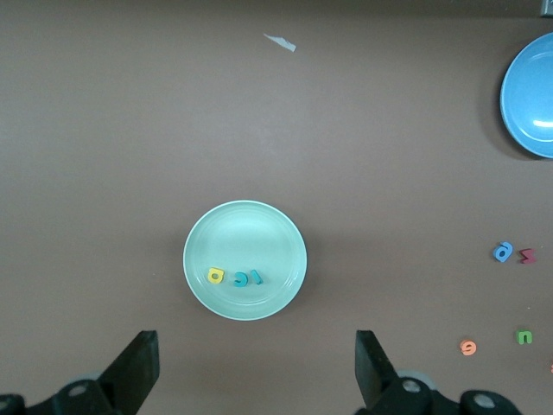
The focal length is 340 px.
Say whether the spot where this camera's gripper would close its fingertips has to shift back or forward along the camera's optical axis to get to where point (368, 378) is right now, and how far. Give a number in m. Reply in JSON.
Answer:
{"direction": "back", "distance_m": 0.037}

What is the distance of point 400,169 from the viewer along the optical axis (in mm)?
555

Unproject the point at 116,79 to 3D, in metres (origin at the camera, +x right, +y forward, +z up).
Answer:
(-0.257, 0.524, 0.209)

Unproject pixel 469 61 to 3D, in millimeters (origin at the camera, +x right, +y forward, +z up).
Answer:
(310, 540, 243)

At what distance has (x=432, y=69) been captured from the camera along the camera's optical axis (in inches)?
21.22

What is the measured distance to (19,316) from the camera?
55.9 cm

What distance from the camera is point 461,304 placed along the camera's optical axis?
583mm

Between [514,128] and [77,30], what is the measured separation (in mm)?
712

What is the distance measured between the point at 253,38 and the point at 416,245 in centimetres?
43.2

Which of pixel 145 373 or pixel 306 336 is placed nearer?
pixel 145 373

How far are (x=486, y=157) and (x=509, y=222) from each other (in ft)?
0.394

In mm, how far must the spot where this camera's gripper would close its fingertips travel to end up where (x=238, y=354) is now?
458

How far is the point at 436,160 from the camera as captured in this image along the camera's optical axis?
21.86 inches

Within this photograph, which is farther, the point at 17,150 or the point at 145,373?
the point at 17,150

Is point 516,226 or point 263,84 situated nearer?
point 263,84

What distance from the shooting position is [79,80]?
0.523m

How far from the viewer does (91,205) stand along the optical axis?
54.4 cm

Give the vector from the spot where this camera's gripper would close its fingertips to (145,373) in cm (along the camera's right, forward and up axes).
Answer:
(-4.4, -3.0, -0.4)

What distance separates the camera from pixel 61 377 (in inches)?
22.51

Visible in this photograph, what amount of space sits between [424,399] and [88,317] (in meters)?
0.605

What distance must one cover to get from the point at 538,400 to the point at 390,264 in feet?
1.252

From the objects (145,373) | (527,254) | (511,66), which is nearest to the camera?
(145,373)

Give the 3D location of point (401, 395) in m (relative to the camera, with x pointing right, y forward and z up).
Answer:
(0.037, 0.100, -0.055)

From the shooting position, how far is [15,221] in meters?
0.542

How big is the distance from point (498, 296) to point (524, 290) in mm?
47

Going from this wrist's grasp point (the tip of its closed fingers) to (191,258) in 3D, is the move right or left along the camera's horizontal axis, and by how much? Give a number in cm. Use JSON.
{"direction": "left", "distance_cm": 13.2}

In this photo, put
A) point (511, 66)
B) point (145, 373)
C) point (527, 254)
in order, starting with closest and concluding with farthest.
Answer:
point (145, 373)
point (511, 66)
point (527, 254)
